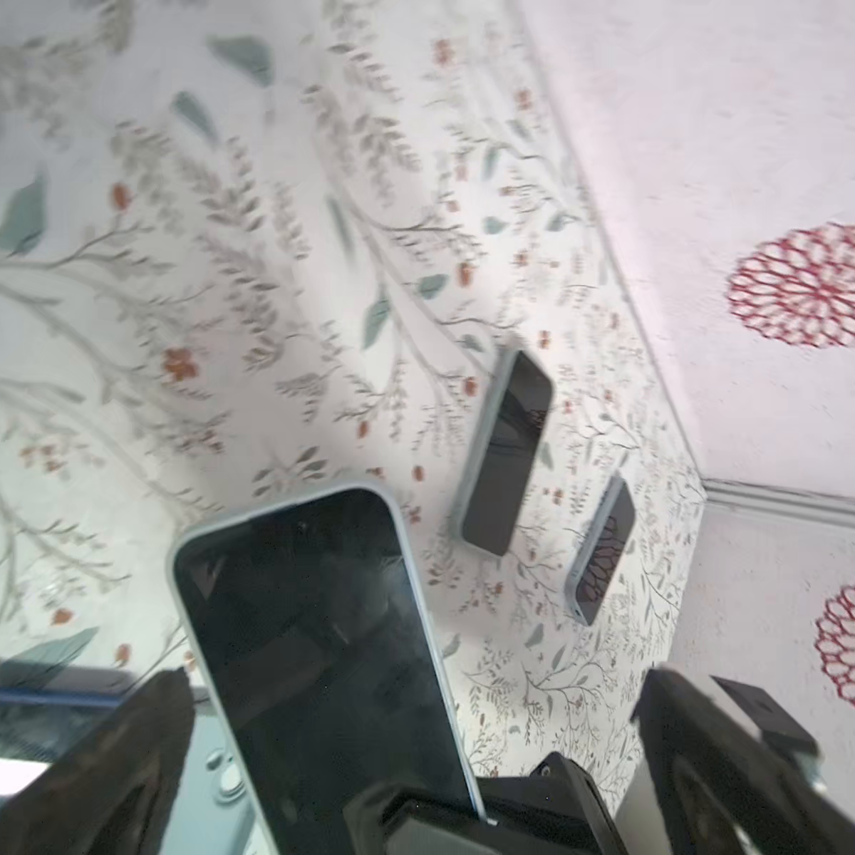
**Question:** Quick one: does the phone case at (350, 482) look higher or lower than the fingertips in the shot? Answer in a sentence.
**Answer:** In the shot, the phone case at (350, 482) appears higher than the fingertips.

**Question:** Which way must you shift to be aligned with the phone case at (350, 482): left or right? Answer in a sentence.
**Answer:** Measured against the claw, the phone case at (350, 482) lies left.

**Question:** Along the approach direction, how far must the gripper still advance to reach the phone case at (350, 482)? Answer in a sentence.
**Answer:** For the fingertips to be even with the phone case at (350, 482), the arm must advance 63 millimeters.

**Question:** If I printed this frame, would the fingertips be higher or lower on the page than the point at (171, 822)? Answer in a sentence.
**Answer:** In the frame, the fingertips appear higher than the point at (171, 822).

